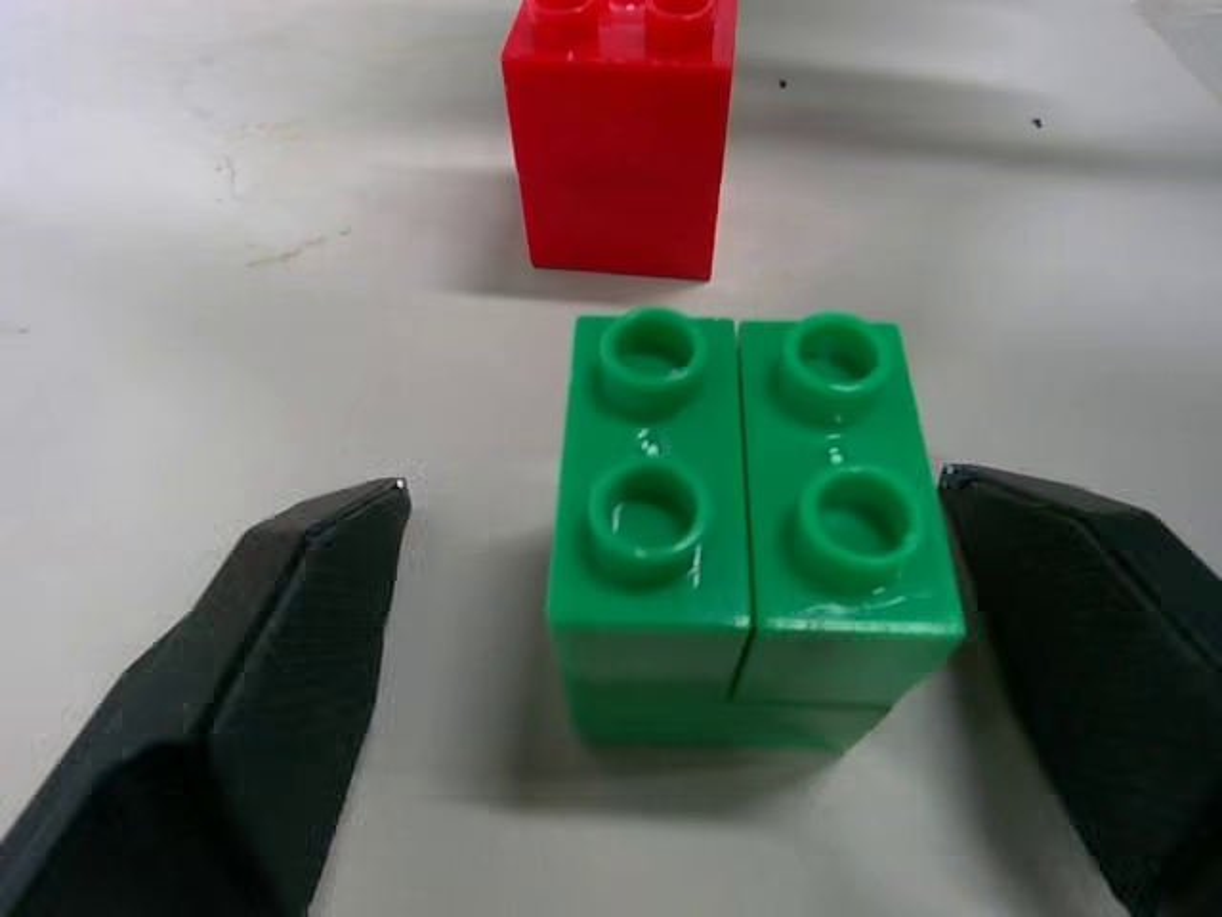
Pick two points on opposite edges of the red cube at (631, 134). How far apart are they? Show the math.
Actual span: about 3.0 cm
Edge pixels: (510, 127), (725, 141)
Span in the image = sqrt((725 - 510)^2 + (141 - 127)^2) = 215 px
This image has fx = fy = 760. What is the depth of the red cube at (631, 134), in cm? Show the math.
Depth = focal length * actual span / span in the image = 760 * 3.0 / 215 = 10.6 cm
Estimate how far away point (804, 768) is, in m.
0.083
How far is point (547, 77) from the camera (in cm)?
9.9
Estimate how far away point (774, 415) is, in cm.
7.3
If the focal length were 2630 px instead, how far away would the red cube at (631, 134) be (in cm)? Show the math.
Depth = focal length * actual span / span in the image = 2630 * 3.0 / 215 = 36.7 cm
